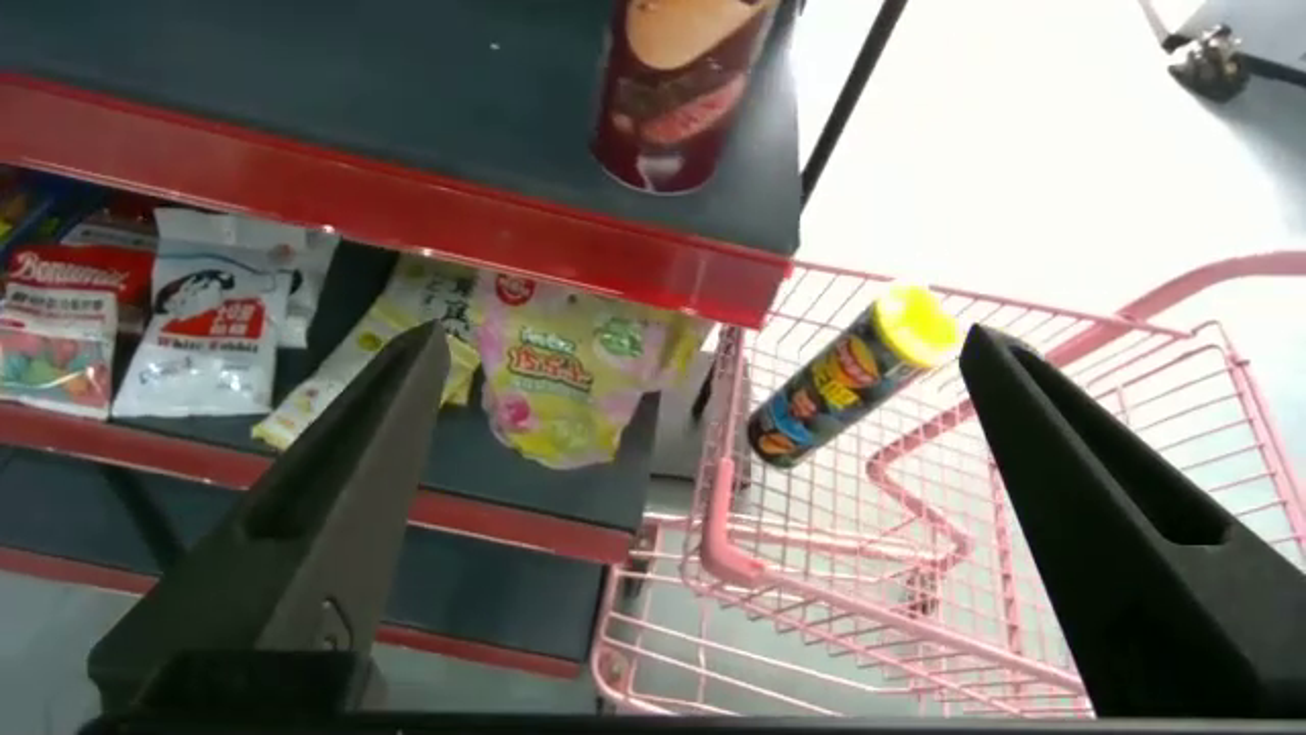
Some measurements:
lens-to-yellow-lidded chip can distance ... 0.512 m
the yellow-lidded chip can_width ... 0.063 m
